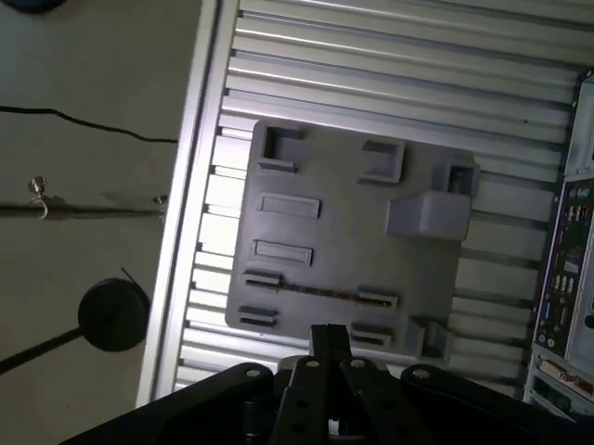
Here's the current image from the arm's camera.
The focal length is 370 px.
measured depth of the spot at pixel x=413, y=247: 35.8 centimetres
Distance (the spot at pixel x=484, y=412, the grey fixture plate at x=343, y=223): 26.7 centimetres
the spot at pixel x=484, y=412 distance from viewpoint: 9.5 centimetres
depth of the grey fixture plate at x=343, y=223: 35.7 centimetres
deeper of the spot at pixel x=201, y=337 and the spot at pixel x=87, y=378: the spot at pixel x=87, y=378
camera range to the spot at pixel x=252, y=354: 36.8 centimetres
